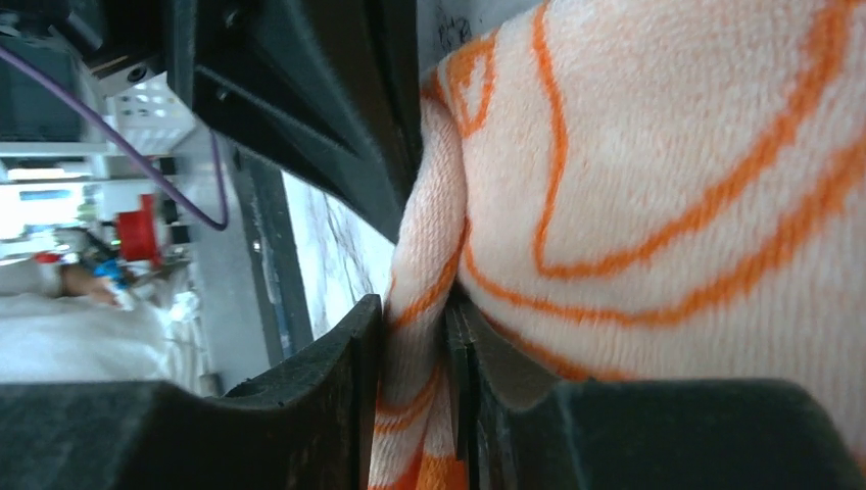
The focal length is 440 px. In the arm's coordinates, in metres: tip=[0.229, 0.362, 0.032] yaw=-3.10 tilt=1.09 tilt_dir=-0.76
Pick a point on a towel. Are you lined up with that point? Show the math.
Towel: pixel (635, 208)
Spot straight below the gripper: (416, 302)
Error right in the image ≈ 0.077 m
Error up in the image ≈ 0.037 m
Image right, in the arm's axes = (cos(yaw), sin(yaw)) = (cos(-3.10), sin(-3.10)) = (-0.999, -0.042)
Image up, in the arm's axes = (-sin(yaw), cos(yaw)) = (0.042, -0.999)
Move = error right * image right + error up * image up = 0.077 * (-0.999, -0.042) + 0.037 * (0.042, -0.999) = (-0.075, -0.040) m
New position = tip + move = (0.229, 0.362) + (-0.075, -0.040) = (0.154, 0.322) m
Length of the move = sqrt((-0.075)^2 + (-0.040)^2) = 0.085 m
Lined up (within 0.02 m)? 0.085 >= 0.02, so no
